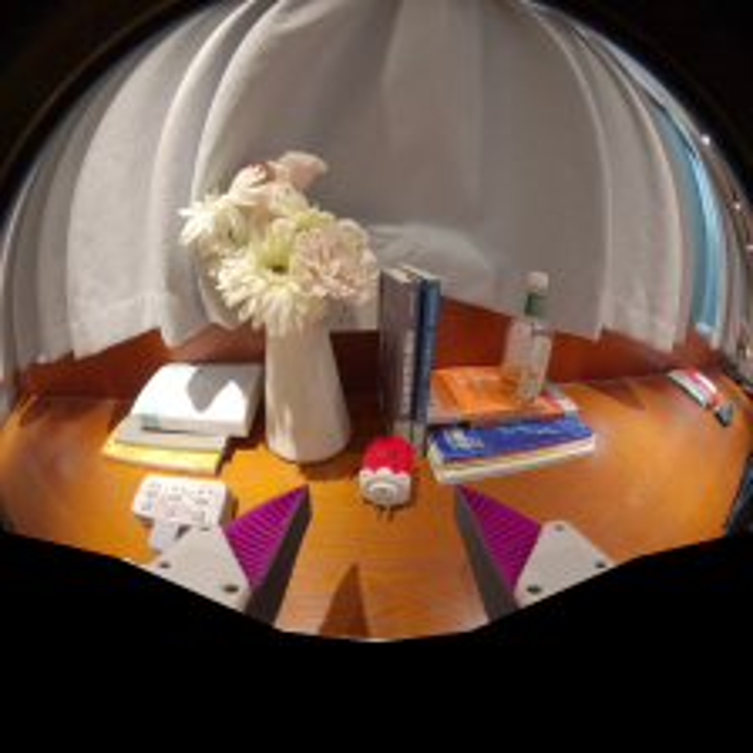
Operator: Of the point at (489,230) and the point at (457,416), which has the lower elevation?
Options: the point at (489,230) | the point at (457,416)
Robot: the point at (457,416)
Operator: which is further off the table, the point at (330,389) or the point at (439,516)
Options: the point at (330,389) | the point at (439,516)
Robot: the point at (330,389)
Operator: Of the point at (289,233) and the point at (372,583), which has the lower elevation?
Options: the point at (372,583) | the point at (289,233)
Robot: the point at (372,583)
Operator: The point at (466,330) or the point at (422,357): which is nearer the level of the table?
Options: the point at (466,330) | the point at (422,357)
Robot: the point at (466,330)
